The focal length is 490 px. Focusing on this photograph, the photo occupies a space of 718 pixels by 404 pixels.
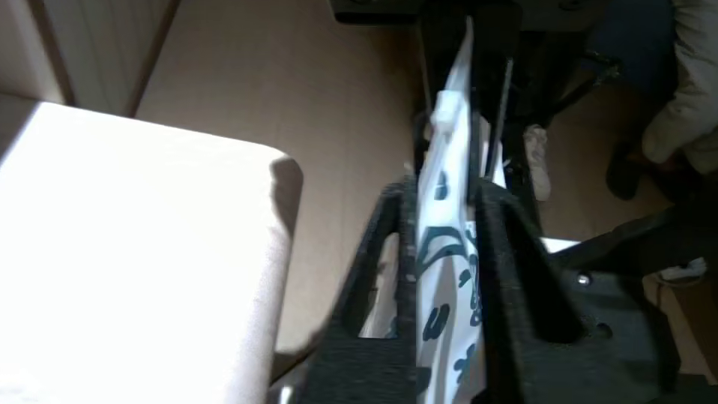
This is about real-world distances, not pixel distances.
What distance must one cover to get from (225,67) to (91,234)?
1.248 metres

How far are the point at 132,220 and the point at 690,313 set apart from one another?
157.4 cm

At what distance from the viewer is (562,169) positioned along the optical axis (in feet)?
5.189

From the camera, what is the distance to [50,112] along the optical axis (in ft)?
1.334

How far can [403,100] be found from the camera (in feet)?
5.310

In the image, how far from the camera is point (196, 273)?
0.354m

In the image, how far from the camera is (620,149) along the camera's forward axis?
1634 mm

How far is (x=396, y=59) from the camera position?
68.20 inches

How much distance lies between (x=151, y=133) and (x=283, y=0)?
4.929 feet

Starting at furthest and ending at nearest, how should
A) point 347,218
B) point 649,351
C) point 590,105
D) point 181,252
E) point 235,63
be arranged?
point 590,105 → point 235,63 → point 347,218 → point 181,252 → point 649,351

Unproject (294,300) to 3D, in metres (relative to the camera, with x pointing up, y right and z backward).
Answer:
(-0.230, -0.146, -1.142)

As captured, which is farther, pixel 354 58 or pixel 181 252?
pixel 354 58

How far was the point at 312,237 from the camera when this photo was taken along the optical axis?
124.9cm

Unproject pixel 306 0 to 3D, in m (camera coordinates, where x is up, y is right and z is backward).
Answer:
(0.728, -0.186, -1.796)

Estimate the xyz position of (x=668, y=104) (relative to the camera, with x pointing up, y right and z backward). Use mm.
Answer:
(284, 898, -1339)

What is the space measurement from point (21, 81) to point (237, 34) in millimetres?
1293

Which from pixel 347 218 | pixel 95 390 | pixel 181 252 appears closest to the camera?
pixel 95 390

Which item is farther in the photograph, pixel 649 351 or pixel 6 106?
pixel 6 106

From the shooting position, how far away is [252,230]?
0.384 metres

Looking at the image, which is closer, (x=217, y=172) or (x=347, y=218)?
(x=217, y=172)

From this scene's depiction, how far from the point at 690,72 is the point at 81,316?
1.488m

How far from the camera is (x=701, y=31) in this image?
4.089ft

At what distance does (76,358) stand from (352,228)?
39.04 inches
